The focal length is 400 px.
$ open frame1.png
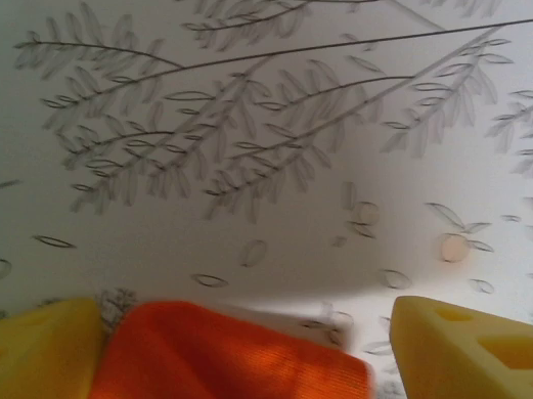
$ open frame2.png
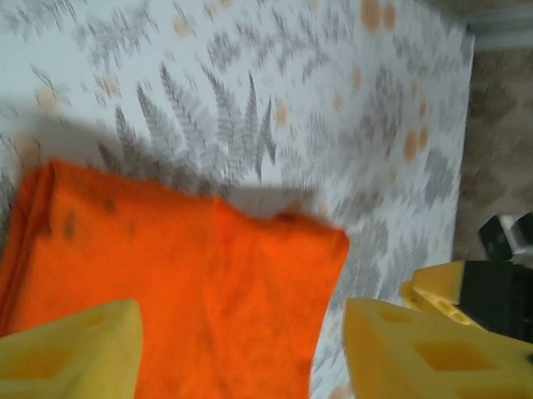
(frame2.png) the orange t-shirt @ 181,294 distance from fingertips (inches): 5
